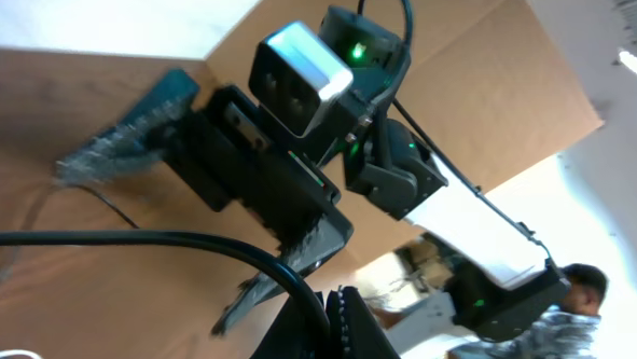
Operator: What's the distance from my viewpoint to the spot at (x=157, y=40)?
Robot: About 0.824 m.
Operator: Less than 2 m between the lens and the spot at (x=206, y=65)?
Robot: Yep.
